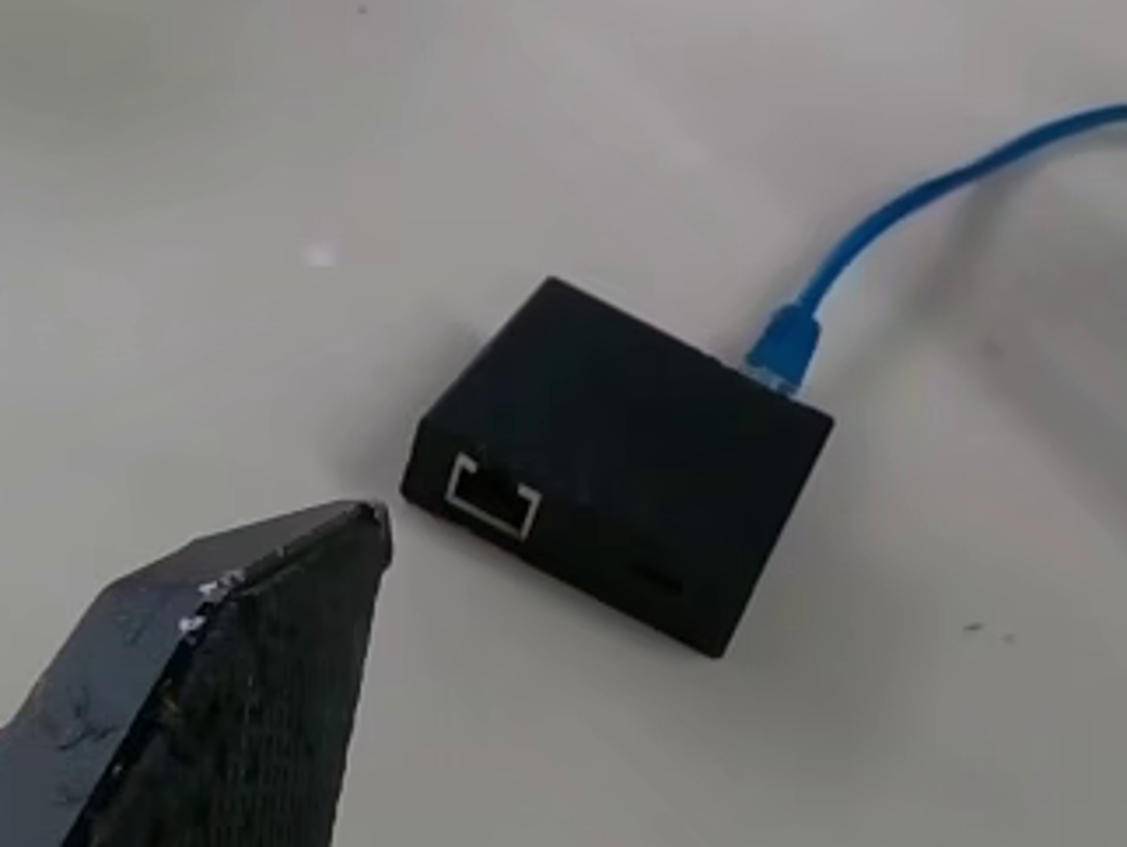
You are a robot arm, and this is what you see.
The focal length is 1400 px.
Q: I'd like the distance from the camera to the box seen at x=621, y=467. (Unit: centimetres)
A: 20.7 cm.
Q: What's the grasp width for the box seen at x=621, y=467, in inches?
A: 2.1 in.
